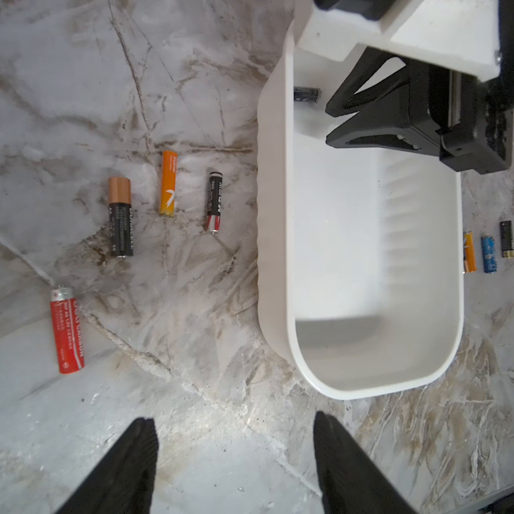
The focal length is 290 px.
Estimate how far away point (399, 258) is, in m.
0.26
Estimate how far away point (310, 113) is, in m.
0.25
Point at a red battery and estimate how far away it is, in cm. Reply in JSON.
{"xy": [62, 298], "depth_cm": 17.3}
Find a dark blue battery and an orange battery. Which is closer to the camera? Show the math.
Dark blue battery: pixel (488, 243), depth ≈ 34.3 cm
Orange battery: pixel (171, 157), depth ≈ 20.0 cm
Depths: 20.0 < 34.3
Closer: orange battery
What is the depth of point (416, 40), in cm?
11.5
